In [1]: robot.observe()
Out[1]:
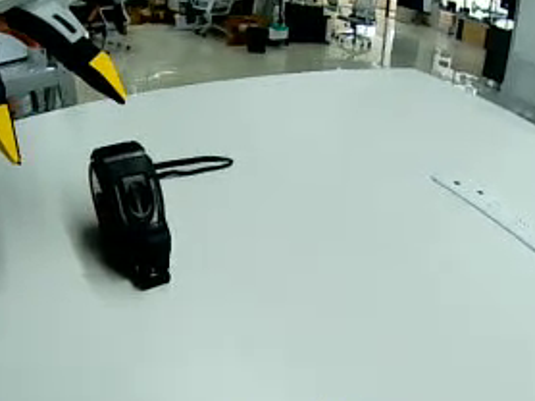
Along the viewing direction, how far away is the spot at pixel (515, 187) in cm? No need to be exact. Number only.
51
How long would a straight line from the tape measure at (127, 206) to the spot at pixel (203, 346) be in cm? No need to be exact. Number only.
11
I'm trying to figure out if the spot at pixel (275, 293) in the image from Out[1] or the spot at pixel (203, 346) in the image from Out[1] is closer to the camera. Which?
spot at pixel (203, 346) in the image from Out[1]
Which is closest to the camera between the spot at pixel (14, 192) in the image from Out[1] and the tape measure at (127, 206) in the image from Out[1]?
tape measure at (127, 206) in the image from Out[1]
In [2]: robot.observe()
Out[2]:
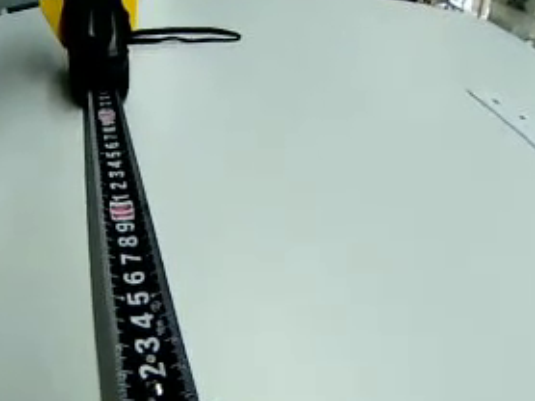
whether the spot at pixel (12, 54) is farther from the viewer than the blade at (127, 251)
yep
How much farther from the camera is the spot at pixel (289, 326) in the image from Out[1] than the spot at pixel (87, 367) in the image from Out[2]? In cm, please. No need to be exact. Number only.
14
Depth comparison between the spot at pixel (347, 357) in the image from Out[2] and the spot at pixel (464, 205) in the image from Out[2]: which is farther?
spot at pixel (464, 205) in the image from Out[2]
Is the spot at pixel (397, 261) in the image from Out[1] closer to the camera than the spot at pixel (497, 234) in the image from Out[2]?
nope
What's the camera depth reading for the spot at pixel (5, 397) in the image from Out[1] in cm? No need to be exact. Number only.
18
